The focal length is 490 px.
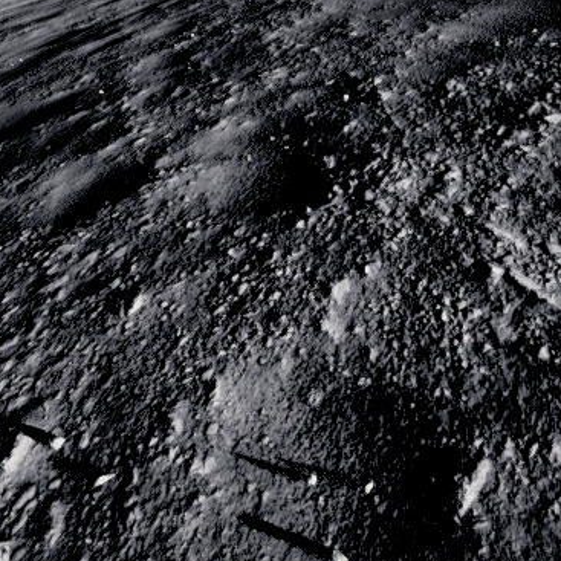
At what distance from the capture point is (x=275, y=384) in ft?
4.52

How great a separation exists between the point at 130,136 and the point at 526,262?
248cm

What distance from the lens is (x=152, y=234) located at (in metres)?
2.09

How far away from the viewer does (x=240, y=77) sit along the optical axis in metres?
3.48

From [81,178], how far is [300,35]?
2.30 meters

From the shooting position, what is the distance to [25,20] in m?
9.05

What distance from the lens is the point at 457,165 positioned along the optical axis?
6.41 feet

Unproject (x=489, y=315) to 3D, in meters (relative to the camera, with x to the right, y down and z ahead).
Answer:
(0.58, 0.09, 1.39)

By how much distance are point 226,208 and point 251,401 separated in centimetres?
101

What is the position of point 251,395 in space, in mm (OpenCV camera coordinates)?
(-82, 307, 1369)

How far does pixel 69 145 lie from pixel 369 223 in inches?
93.4

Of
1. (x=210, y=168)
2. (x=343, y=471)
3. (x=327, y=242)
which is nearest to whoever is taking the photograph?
(x=343, y=471)

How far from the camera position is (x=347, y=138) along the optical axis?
2350mm

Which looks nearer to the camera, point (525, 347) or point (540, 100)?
point (525, 347)

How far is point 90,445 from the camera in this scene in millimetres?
1362

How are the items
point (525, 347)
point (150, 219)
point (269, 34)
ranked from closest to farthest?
point (525, 347) < point (150, 219) < point (269, 34)

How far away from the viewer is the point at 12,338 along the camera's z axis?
5.81 ft

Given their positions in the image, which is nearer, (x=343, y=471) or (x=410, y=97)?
(x=343, y=471)

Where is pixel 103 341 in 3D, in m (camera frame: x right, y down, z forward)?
(-0.60, 0.20, 1.65)

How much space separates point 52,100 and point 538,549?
15.1 feet

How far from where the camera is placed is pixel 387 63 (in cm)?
299

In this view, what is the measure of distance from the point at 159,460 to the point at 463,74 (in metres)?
2.43

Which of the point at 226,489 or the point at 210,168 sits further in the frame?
the point at 210,168
